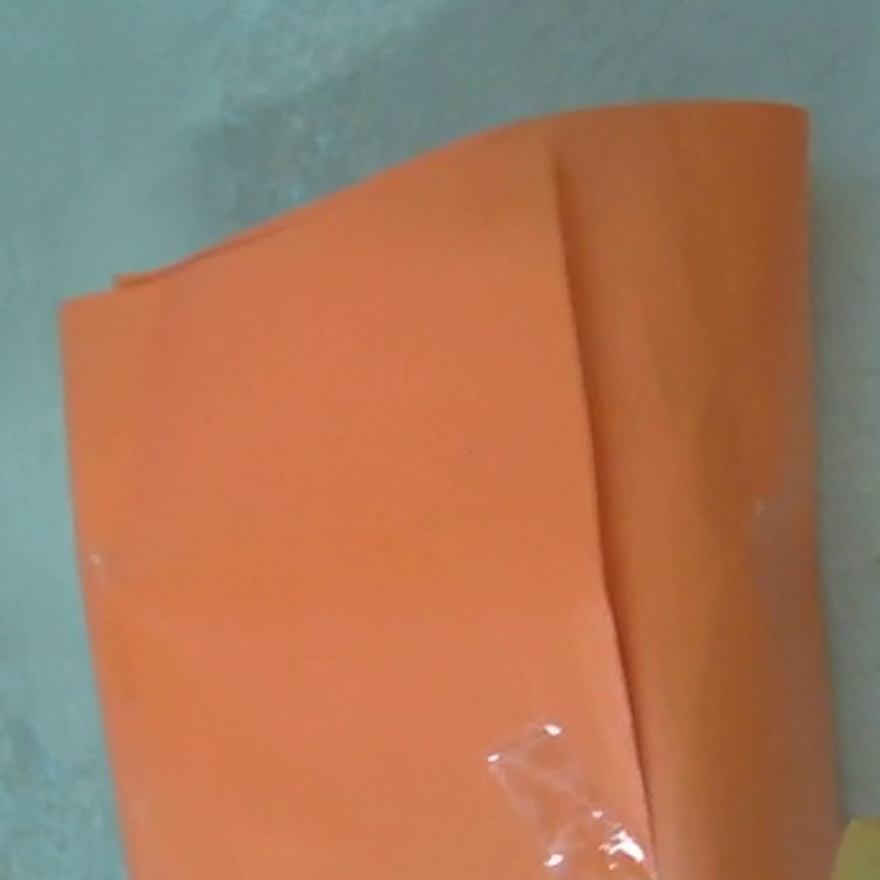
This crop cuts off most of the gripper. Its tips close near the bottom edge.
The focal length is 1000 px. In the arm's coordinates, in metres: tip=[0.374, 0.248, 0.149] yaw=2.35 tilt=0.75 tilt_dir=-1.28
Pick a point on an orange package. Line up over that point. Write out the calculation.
Orange package: pixel (446, 458)
Spot straight below the gripper: (693, 683)
Gap right in the image ≈ -0.038 m
Gap up in the image ≈ 0.032 m
Image right, in the arm's axes = (cos(yaw), sin(yaw)) = (cos(2.35), sin(2.35)) = (-0.703, 0.711)
Image up, in the arm's axes = (-sin(yaw), cos(yaw)) = (-0.711, -0.703)
Move = gap right × image right + gap up × image up = -0.038 × (-0.703, 0.711) + 0.032 × (-0.711, -0.703) = (0.004, -0.050) m
New position = tip + move = (0.374, 0.248) + (0.004, -0.050) = (0.378, 0.198) m
Distance to move = √(0.004² + (-0.050)²) = 0.050 m
Already lined up (within 0.02 m)? 0.050 ≥ 0.02, so no
